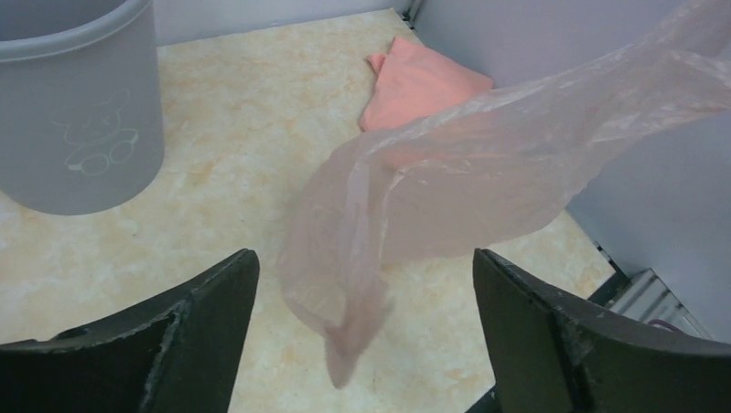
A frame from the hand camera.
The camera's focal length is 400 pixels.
> how about point (541,287), is it farther than 5 centimeters from the camera
Yes.
> For my depth test, please say which of point (199,351) and point (198,47) is the farther object.
Point (198,47) sits farther back.
> Which of the two, point (203,74) or point (252,229), is further from the camera?
My answer is point (203,74).
> From where this photo was taken, how far away is point (550,50), in centimetres? No need to be exact.
Approximately 72 centimeters.
> What is the depth value of point (503,73), in centimetres? No need to be exact.
81 centimeters from the camera.
> I need the actual distance from point (199,351) to point (203,74), not the on-screen one. Measure in centimetres. No need to be exact.
About 63 centimeters.
